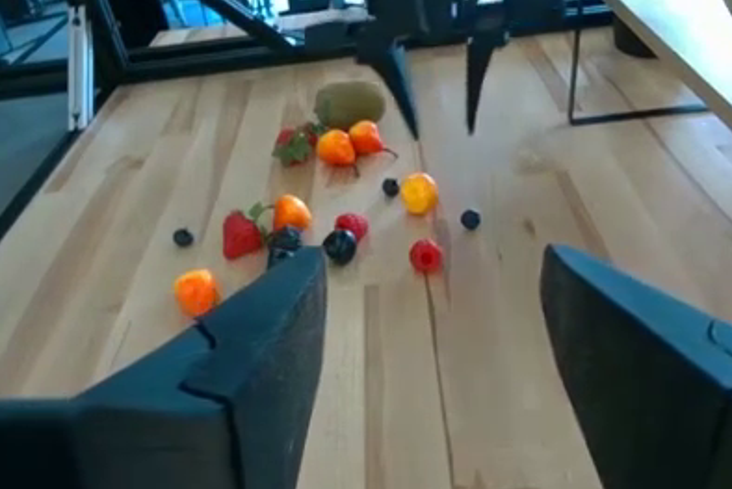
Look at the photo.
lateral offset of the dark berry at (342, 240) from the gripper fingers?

Left 4.6 cm.

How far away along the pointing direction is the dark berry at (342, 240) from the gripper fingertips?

About 30.2 cm.

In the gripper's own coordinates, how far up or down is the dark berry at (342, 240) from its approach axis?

Down 14.1 cm.

